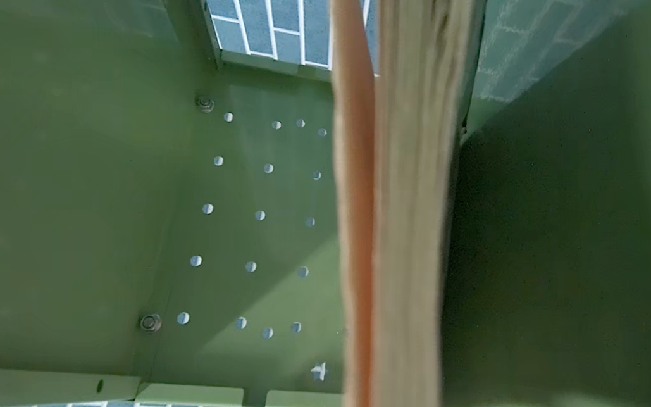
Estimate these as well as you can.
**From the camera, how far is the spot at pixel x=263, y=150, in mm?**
288 mm.

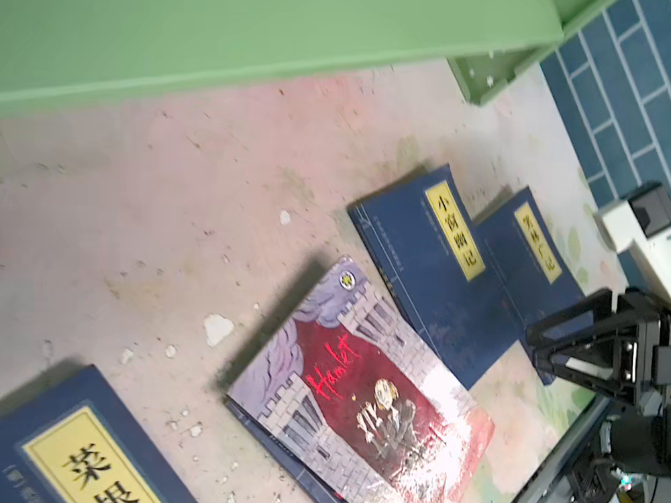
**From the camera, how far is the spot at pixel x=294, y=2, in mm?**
251 mm.

